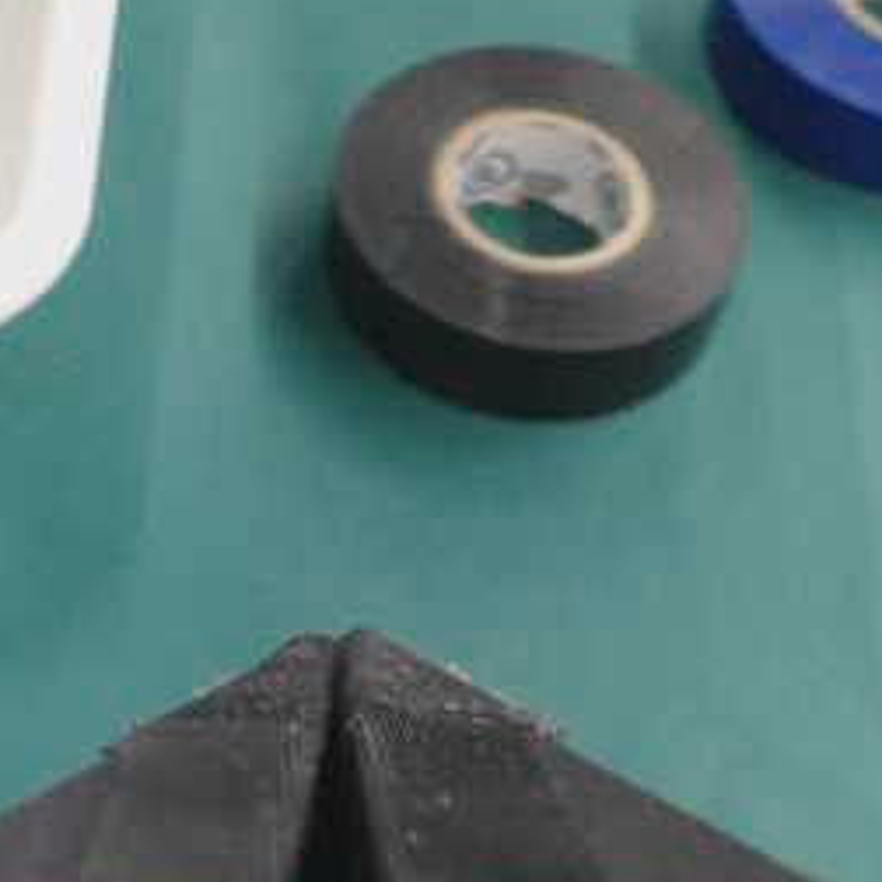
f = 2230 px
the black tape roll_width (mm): 69
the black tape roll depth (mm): 351
